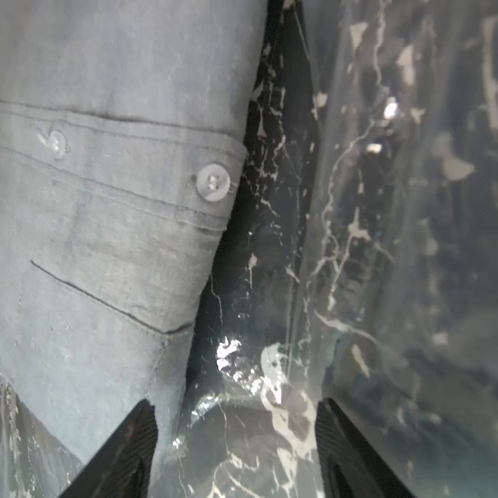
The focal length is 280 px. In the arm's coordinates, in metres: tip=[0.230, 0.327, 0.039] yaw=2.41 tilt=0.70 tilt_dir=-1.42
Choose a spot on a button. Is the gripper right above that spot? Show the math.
Button: pixel (213, 181)
Going straight down, the gripper lands at: (274, 379)
Gap right in the image ≈ -0.014 m
Gap up in the image ≈ 0.074 m
Image right, in the arm's axes = (cos(yaw), sin(yaw)) = (cos(2.41), sin(2.41)) = (-0.744, 0.668)
Image up, in the arm's axes = (-sin(yaw), cos(yaw)) = (-0.668, -0.744)
Move = gap right × image right + gap up × image up = -0.014 × (-0.744, 0.668) + 0.074 × (-0.668, -0.744) = (-0.039, -0.064) m
Target = tip + move = (0.230, 0.327) + (-0.039, -0.064) = (0.191, 0.263) m
Length of the move = √((-0.039)² + (-0.064)²) = 0.075 m
Lined up (within 0.02 m)? 0.075 ≥ 0.02, so no
